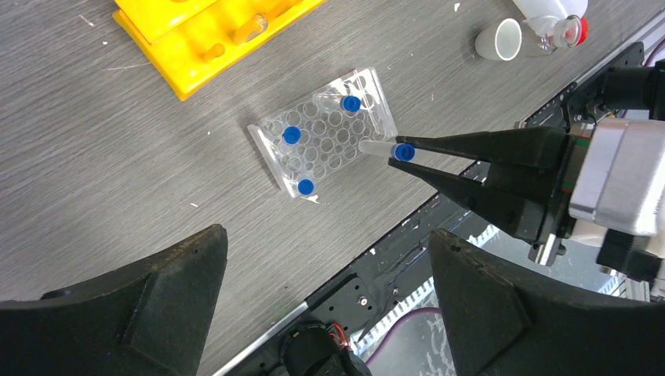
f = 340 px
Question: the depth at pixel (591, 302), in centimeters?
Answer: 6.3 centimeters

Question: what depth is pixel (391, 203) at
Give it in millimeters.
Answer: 421 millimeters

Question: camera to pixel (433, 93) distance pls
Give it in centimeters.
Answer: 40.9 centimeters

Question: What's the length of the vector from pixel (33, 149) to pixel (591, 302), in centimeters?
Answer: 34.6 centimeters

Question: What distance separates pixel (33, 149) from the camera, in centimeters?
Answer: 25.9 centimeters

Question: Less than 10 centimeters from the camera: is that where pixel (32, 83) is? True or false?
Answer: False

